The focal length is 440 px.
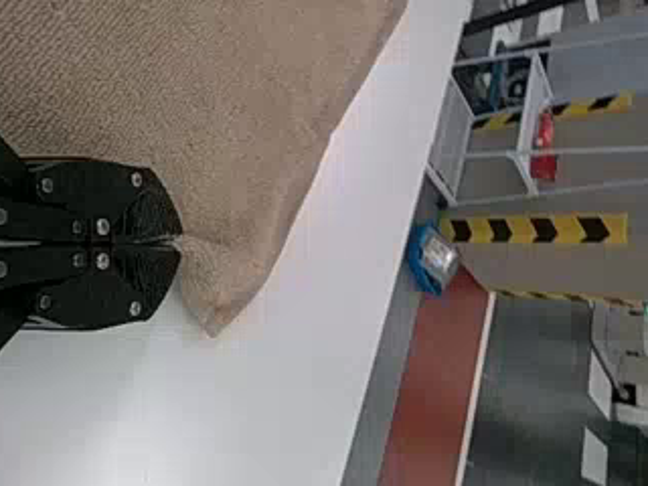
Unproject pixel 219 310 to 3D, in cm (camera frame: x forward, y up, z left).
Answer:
(23.6, -3.6, 5.6)

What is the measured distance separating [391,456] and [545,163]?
1.42 m

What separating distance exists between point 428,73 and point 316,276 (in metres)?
0.24

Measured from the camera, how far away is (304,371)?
0.29 meters

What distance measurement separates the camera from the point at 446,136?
6.952 ft

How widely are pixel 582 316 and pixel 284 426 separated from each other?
5744 mm

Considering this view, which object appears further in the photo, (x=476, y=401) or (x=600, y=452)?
(x=600, y=452)

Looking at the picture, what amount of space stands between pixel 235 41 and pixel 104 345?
17.4 centimetres

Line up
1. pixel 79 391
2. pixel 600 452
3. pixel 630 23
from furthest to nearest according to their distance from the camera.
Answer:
pixel 600 452 > pixel 630 23 > pixel 79 391

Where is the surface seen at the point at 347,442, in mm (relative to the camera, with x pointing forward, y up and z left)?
(327, -148, -17)

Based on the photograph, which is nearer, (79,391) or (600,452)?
(79,391)

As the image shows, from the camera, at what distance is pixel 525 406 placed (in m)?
3.44

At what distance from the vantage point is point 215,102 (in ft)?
0.78

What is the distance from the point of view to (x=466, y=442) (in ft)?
8.37

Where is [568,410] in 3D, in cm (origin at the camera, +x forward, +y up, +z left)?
(455.4, -174.7, -255.0)

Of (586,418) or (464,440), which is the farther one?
(586,418)

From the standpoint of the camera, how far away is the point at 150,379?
8.35 inches

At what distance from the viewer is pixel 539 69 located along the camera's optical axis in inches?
75.37

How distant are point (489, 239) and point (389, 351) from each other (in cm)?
70.9

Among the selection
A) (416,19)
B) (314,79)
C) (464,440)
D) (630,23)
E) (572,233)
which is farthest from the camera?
(464,440)

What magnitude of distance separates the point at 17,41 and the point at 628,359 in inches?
341.39

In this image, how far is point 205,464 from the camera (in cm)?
23.5

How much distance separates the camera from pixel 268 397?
0.27 meters
